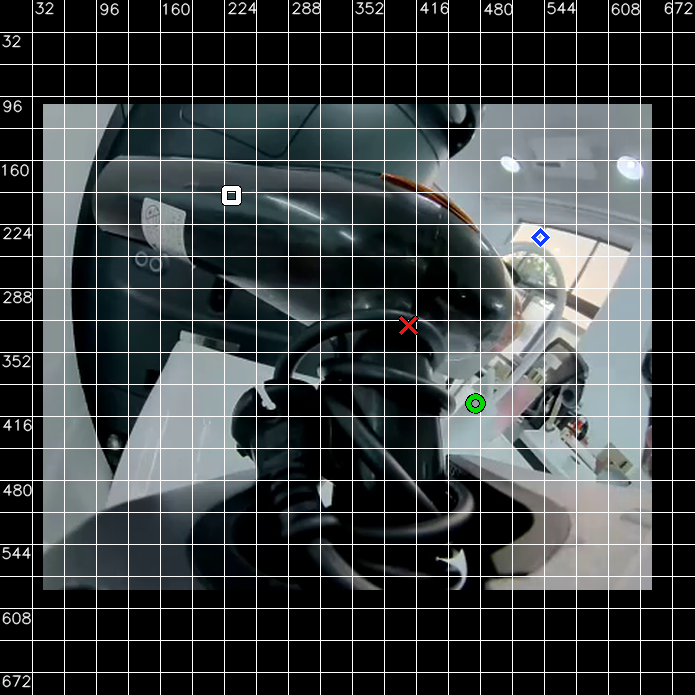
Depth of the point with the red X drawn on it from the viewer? 3.4 in
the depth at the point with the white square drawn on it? 3.5 in
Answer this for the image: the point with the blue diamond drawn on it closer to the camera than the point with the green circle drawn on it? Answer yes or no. no
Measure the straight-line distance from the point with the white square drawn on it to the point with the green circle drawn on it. 15.9 in
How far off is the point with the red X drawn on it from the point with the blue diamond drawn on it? 290.7 in
